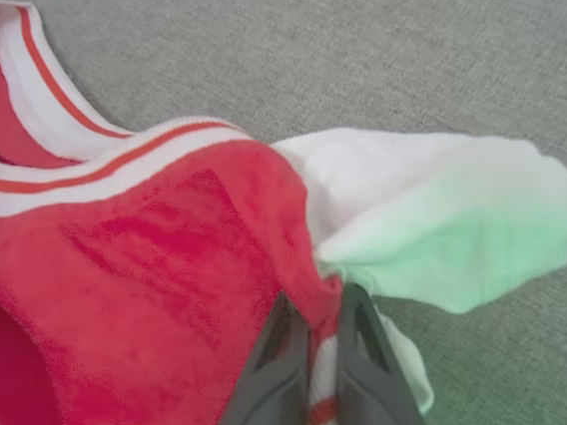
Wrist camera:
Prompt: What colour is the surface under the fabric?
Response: Grey

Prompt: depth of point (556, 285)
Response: About 12.5 cm.

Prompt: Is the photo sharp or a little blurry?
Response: It is a little blurry, with soft edges on the cloth and the gripper.

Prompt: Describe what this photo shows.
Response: A gripper at the bottom of the view is by some bunched fabric lying on a plain, textured surface. Part of the fabric is red with striped edging, and a paler piece sticks out to the right.

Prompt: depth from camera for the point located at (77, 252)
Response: About 11.3 cm.

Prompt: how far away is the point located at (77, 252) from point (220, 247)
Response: About 3.3 cm.

